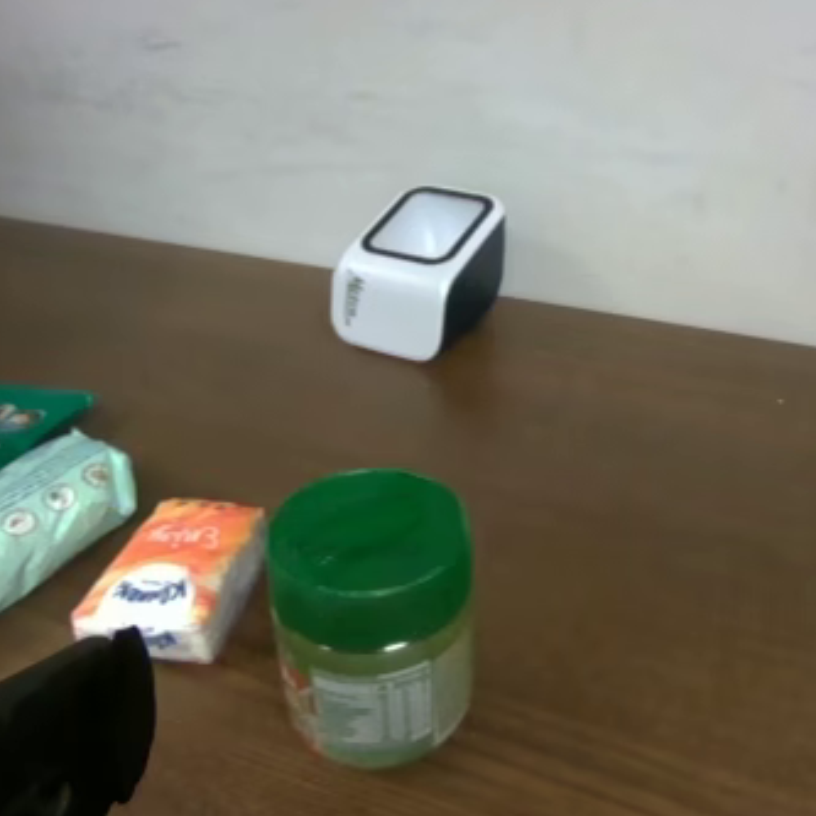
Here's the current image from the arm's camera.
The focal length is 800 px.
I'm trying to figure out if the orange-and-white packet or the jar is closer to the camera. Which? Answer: the jar
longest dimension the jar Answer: roughly 4.0 in
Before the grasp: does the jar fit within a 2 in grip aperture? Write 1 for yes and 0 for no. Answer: 0
